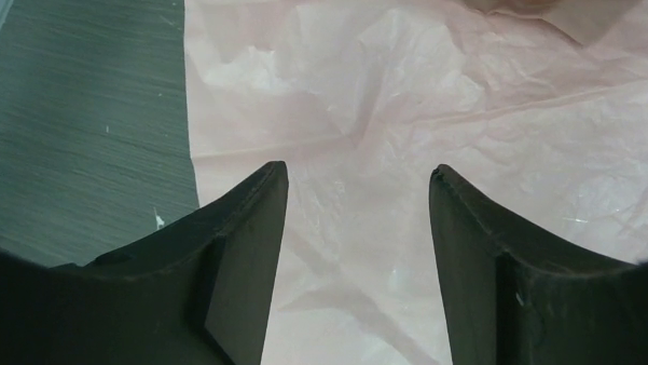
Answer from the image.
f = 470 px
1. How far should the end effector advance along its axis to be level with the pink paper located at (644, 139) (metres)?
0.121
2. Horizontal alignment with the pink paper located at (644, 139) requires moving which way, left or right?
right
